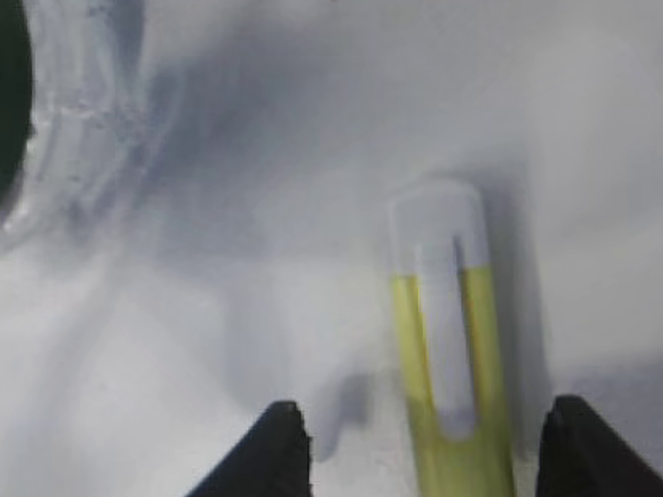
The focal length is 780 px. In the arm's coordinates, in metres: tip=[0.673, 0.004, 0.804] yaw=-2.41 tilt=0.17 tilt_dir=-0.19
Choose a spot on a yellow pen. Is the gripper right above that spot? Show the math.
Yellow pen: at (455, 449)
Spot straight below the gripper: (418, 421)
Offset right in the picture ≈ 0.006 m
Offset up in the picture ≈ -0.003 m
Picture right, in the arm's axes = (cos(yaw), sin(yaw)) = (cos(-2.41), sin(-2.41)) = (-0.744, -0.668)
Picture up, in the arm's axes = (-sin(yaw), cos(yaw)) = (0.668, -0.744)
Move = offset right × picture right + offset up × picture up = 0.006 × (-0.744, -0.668) + (-0.003) × (0.668, -0.744) = (-0.006, -0.002) m
Goal = tip + move = (0.673, 0.004) + (-0.006, -0.002) = (0.667, 0.002) m
Distance to move = √((-0.006)² + (-0.002)²) = 0.006 m
Lined up (within 0.02 m)? 0.006 < 0.02, so yes
